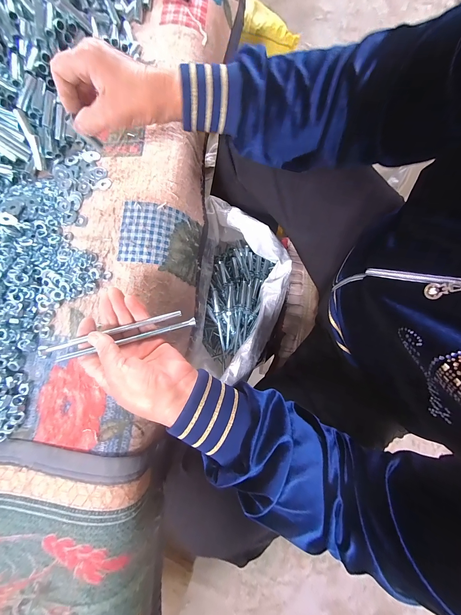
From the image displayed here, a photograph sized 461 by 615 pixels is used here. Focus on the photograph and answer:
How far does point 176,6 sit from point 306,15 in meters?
1.23

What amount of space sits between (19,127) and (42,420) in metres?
0.39

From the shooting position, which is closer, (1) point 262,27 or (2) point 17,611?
(2) point 17,611

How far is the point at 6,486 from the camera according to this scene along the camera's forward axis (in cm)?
28.0

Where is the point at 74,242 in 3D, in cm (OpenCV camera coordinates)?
(-21.3, -8.9, 33.6)

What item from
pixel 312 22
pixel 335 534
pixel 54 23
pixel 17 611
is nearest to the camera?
pixel 335 534

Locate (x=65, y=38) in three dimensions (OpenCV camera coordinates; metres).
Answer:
(-0.227, -0.370, 0.339)

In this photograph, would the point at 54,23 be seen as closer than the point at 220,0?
Yes

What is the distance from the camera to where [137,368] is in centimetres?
22.5

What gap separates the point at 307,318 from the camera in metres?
0.50

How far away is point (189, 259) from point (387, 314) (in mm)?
258

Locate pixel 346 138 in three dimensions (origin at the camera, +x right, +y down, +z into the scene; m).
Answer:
(0.135, -0.196, 0.287)

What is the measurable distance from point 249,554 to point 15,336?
36.7cm

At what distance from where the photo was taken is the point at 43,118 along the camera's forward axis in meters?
0.34

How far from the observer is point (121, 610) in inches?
10.44

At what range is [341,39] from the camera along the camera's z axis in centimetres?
113.8

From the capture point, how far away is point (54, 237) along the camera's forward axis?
1.094 ft

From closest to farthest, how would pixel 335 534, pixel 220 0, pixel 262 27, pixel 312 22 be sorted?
1. pixel 335 534
2. pixel 220 0
3. pixel 262 27
4. pixel 312 22

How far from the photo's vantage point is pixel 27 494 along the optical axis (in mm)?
276

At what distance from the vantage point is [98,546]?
0.26m

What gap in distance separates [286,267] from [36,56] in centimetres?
45.3

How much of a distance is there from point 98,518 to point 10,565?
0.11 meters

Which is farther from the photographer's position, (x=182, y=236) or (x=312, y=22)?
(x=312, y=22)
